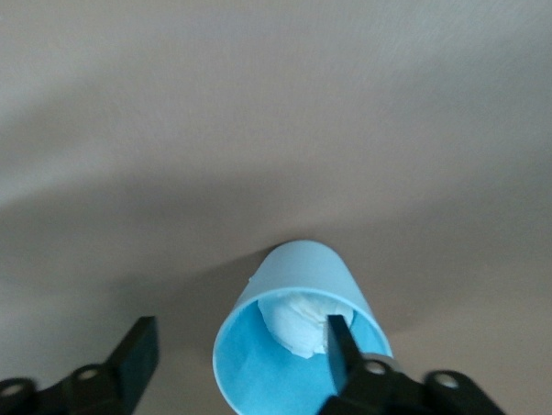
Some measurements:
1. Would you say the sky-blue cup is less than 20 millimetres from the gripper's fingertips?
No.
